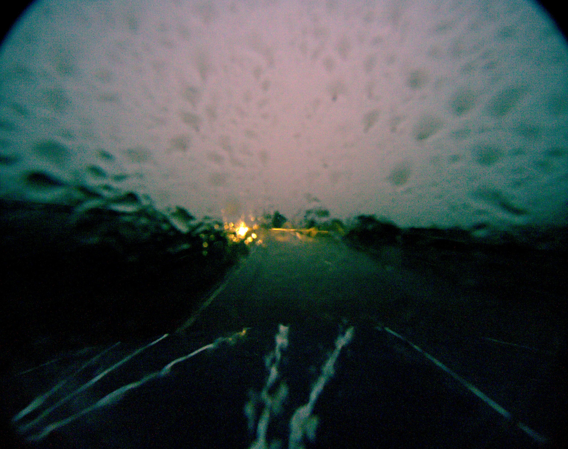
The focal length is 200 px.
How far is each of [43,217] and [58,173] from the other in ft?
102

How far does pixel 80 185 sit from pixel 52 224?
114 ft

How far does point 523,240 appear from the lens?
19.5 feet

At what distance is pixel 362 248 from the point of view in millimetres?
12613

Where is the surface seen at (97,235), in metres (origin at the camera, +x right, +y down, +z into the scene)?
(-4.06, 0.18, 4.31)

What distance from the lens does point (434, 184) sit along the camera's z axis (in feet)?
7.43

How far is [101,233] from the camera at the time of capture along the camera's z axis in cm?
434

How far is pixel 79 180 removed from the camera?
25083 mm

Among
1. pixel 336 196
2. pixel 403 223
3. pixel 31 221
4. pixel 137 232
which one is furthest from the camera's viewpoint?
pixel 137 232

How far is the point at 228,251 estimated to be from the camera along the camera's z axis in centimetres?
1150

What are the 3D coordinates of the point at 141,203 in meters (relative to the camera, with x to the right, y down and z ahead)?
(-32.15, -5.23, 44.53)

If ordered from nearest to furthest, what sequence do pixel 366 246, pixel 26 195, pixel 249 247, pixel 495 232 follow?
pixel 495 232 → pixel 366 246 → pixel 249 247 → pixel 26 195

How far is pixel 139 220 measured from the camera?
18.3 feet

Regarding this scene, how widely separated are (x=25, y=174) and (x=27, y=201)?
4238 mm

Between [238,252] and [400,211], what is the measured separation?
10.5 meters

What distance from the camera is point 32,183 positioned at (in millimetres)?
23343

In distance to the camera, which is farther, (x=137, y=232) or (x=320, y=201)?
(x=137, y=232)

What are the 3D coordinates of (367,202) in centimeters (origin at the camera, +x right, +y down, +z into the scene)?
(107, -31, 260)

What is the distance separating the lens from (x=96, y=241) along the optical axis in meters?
4.29

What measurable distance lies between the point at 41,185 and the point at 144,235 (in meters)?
29.8

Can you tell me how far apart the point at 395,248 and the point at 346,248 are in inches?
115

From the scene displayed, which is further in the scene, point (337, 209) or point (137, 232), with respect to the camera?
point (137, 232)

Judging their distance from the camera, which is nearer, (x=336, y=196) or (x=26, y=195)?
(x=336, y=196)
